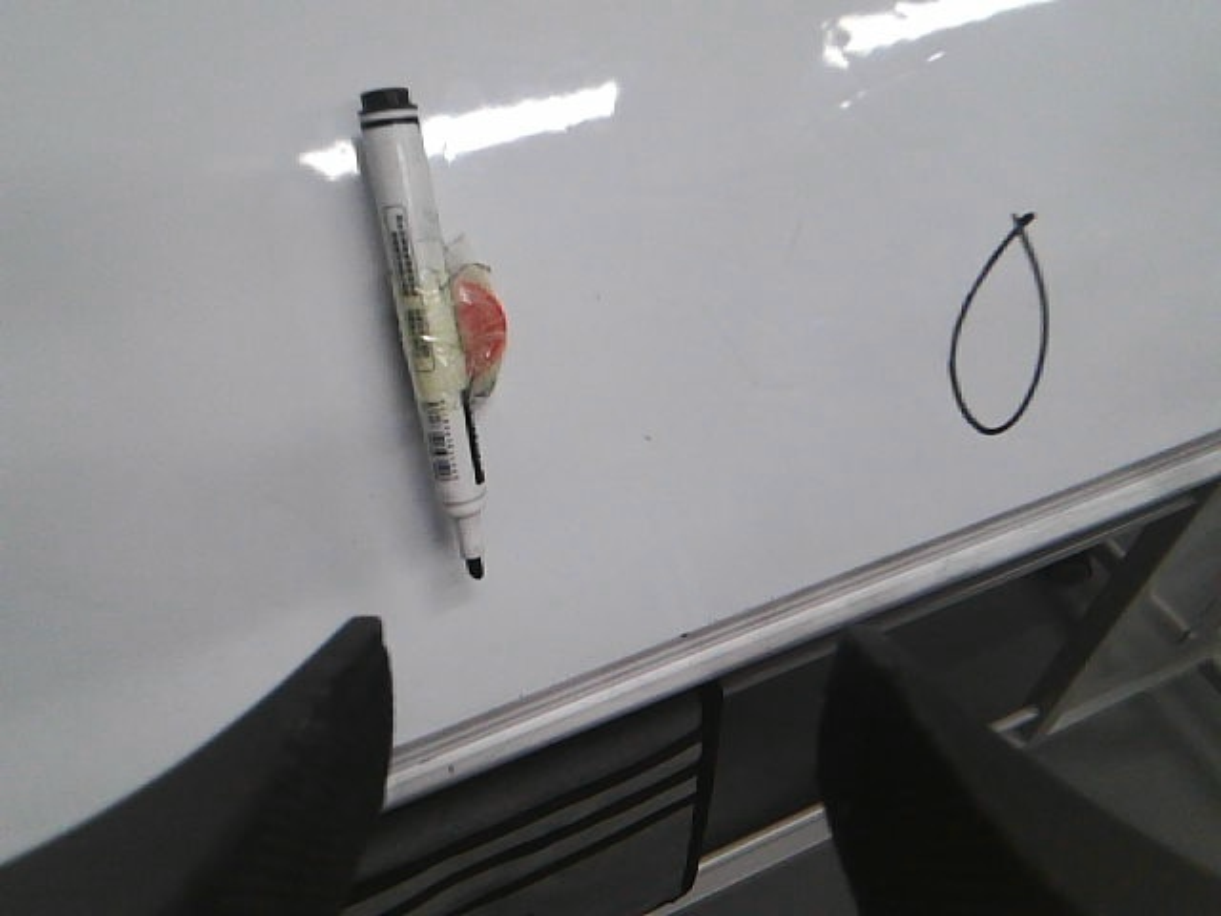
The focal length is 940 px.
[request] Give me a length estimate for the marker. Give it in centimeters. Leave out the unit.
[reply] 13.5
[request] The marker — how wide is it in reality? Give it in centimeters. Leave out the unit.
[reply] 1.5
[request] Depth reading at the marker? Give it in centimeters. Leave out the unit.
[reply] 23.9
